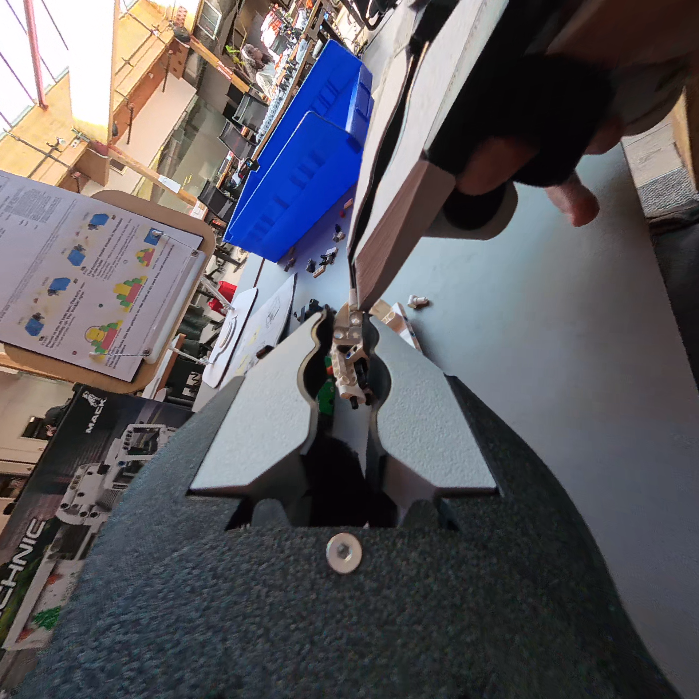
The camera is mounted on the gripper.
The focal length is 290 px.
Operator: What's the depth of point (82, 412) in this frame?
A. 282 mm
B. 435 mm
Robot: B. 435 mm
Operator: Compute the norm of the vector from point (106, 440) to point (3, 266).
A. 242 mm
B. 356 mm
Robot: B. 356 mm
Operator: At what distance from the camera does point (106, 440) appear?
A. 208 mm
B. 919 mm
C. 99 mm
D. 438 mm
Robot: D. 438 mm
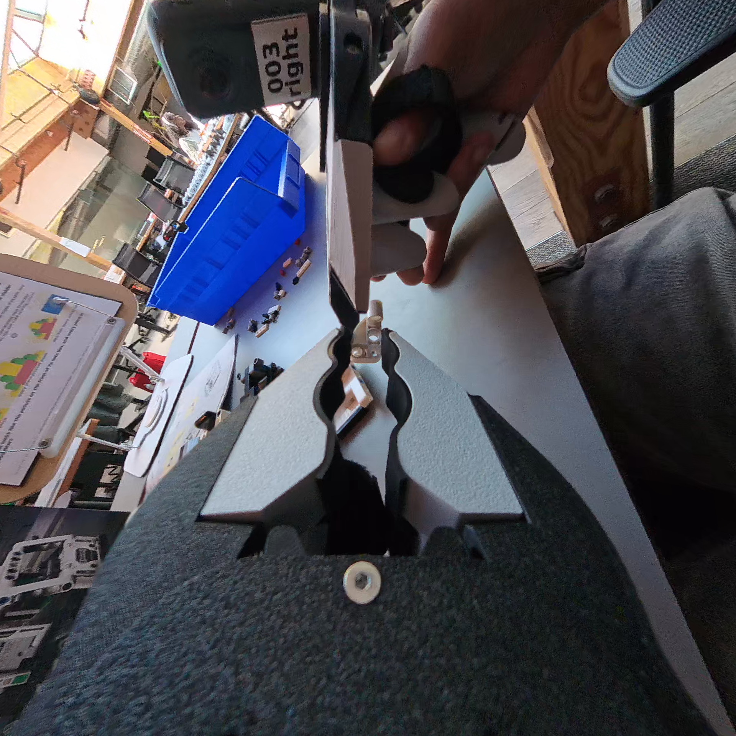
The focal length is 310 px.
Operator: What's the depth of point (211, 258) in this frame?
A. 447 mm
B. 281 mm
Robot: A. 447 mm
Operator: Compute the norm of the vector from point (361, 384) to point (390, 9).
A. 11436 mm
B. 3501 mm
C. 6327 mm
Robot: B. 3501 mm
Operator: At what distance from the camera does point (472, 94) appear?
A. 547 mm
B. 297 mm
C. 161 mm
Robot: C. 161 mm
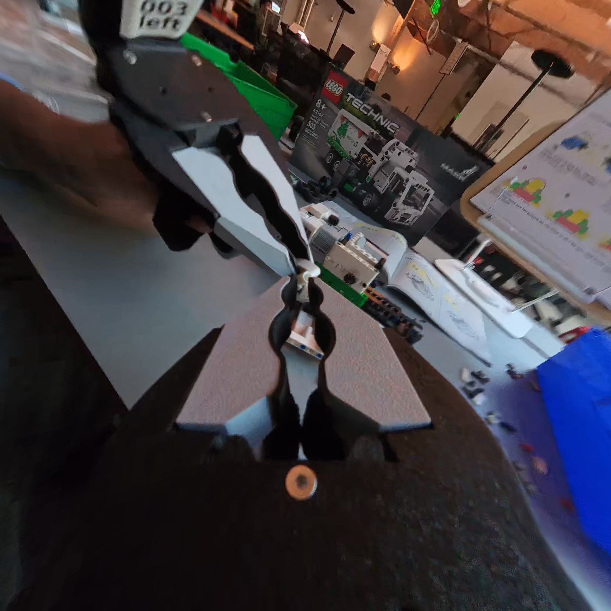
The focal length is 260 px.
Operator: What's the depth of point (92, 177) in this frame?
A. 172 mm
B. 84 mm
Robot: A. 172 mm
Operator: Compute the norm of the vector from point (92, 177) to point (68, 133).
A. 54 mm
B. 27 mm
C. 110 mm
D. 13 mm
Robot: B. 27 mm
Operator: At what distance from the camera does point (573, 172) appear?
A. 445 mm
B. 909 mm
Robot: A. 445 mm
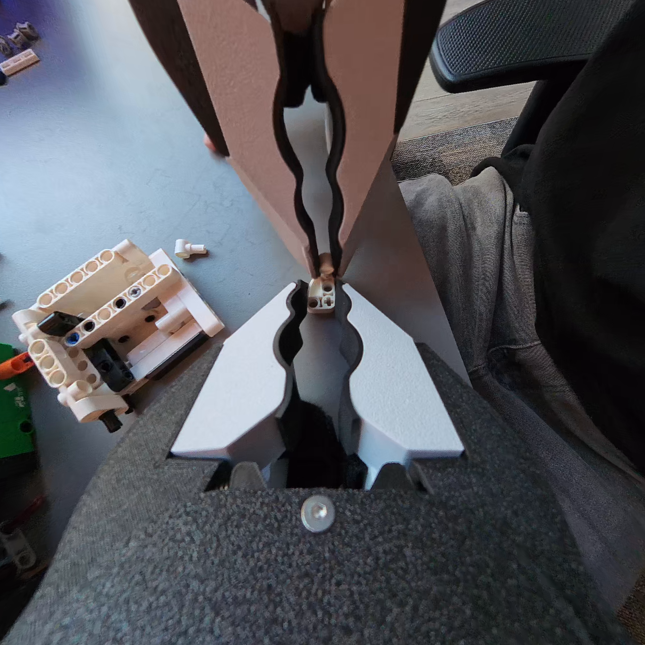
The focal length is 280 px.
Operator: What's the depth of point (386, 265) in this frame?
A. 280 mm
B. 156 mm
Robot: B. 156 mm
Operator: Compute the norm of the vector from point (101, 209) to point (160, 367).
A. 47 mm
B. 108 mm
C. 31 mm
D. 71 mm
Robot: B. 108 mm
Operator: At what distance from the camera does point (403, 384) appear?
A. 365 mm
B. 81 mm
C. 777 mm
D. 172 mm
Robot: B. 81 mm
